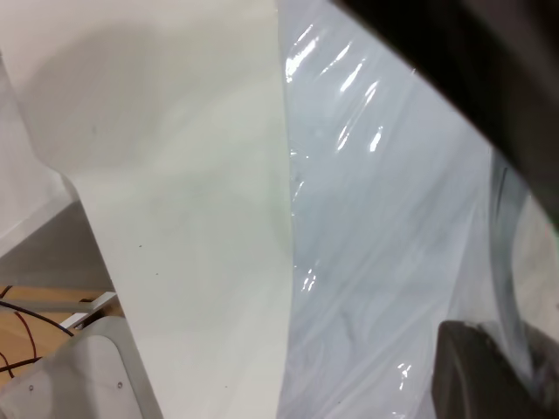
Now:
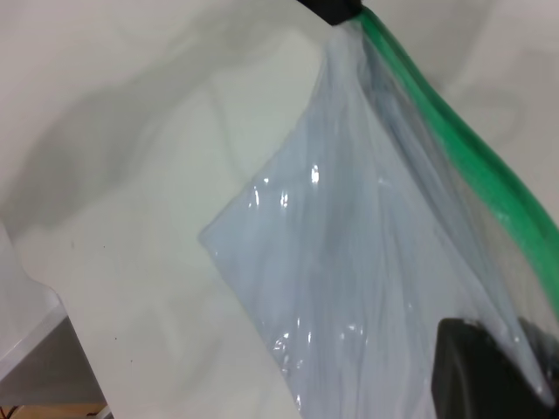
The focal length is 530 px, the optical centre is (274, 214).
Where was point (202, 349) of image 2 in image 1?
[240, 277]
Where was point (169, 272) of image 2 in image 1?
[208, 183]
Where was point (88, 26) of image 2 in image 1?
out of view
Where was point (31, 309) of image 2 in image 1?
[34, 189]
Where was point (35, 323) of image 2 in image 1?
[38, 205]
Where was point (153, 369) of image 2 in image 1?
[181, 289]
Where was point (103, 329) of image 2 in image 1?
[126, 235]
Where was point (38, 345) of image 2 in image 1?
[40, 228]
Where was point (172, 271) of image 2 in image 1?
[213, 183]
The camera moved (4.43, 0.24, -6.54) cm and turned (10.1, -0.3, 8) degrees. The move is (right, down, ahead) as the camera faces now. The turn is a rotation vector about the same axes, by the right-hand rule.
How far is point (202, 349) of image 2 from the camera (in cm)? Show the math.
In image 1: (240, 277)
Lens distortion: small
Corrected for the turn = (240, 277) rotated by (-10.1, 0.3, -8) degrees = (258, 379)
Parallax in x = 258 - 202 = 56 px
Pixels from centre = 258 - 274 = -16 px
Depth = (focal length * move right - pixels from centre * move ahead) / parallax = (530 * 4.43 - (-16) * (-6.54)) / 56 = (2347.9 - 104.64) / 56 = 2243.26 / 56 = 40.1 cm
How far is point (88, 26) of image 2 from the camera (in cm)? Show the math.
In image 1: out of view, so can't triangulate
Estimated depth: about 56.5 cm
